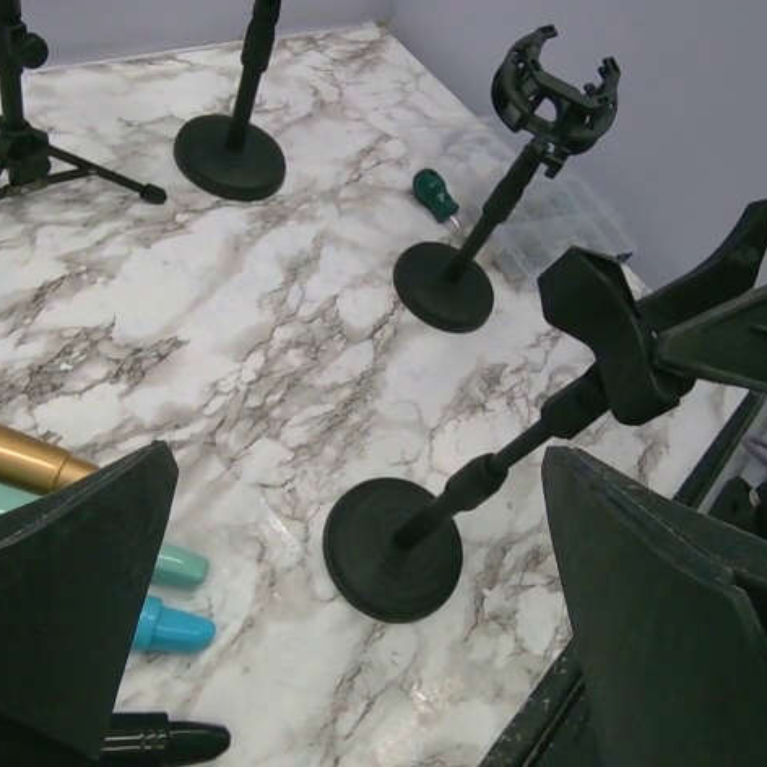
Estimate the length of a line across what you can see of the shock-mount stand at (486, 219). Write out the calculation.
Physical span ≈ 24.0 cm
Endpoints: (429, 324), (563, 81)
Apparent span = √((563 - 429)² + (324 - 81)²) = 277 px
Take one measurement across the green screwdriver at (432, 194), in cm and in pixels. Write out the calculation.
Physical span ≈ 6.3 cm
Endpoints: (419, 170), (447, 220)
Apparent span = √((447 - 419)² + (220 - 170)²) = 57 px
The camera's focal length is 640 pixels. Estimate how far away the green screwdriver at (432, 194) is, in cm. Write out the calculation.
Distance from the camera = focal length × physical span / apparent span = 640 × 6.3 / 57 = 70.7 cm
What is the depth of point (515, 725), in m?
0.450
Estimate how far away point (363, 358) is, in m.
0.571
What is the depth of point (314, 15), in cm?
82.3
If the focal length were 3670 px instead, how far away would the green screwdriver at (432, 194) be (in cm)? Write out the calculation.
Distance from the camera = focal length × physical span / apparent span = 3670 × 6.3 / 57 = 405.6 cm
